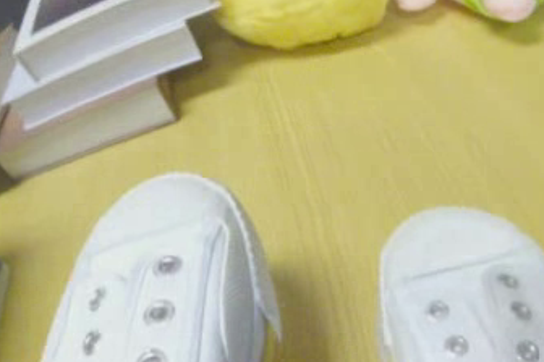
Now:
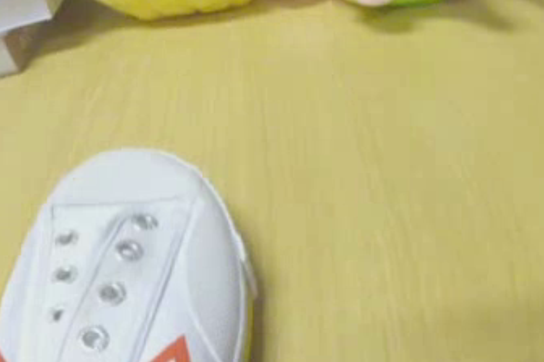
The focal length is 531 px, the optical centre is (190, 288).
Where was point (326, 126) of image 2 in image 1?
out of view
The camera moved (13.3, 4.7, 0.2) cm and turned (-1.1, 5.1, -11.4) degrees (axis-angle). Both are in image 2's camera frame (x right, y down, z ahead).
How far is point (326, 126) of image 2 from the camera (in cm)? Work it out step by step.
Same point in image 1: out of view, so can't triangulate
Depth by eye: about 28.1 cm
